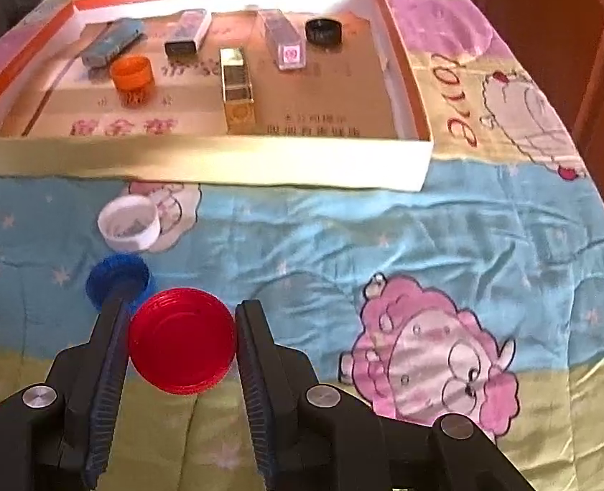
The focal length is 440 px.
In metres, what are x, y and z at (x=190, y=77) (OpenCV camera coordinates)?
(-0.075, -0.118, 0.289)

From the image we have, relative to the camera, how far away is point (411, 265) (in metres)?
0.20

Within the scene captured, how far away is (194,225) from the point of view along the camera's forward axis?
0.708ft

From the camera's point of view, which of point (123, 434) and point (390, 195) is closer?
point (123, 434)

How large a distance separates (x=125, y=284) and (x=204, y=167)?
0.243ft

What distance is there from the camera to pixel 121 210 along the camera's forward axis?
209mm

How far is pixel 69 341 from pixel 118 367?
0.331 feet

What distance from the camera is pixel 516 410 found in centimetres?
16.2

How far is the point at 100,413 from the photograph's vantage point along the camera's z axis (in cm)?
7.6

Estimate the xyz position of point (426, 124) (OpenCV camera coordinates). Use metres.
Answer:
(0.066, -0.059, 0.216)

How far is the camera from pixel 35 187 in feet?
0.75

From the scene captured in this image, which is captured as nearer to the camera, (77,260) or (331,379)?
(331,379)

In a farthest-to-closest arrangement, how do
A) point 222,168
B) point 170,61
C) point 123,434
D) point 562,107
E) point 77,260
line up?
1. point 562,107
2. point 170,61
3. point 222,168
4. point 77,260
5. point 123,434

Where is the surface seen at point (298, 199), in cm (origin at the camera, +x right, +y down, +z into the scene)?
(-0.2, -2.3, 22.3)

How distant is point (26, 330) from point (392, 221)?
0.18m

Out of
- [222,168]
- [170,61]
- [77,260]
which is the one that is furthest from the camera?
[170,61]

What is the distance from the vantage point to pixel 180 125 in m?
0.26

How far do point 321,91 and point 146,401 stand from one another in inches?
8.52

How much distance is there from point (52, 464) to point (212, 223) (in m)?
0.16

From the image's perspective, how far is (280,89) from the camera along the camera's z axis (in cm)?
28.4

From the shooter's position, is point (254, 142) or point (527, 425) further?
point (254, 142)

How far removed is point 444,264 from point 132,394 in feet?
0.49

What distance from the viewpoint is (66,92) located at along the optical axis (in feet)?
0.93
